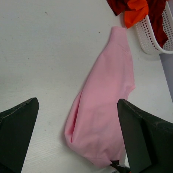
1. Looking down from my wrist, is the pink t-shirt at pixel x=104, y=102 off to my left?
No.
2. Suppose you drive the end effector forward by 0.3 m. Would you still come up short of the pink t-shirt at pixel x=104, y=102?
No.
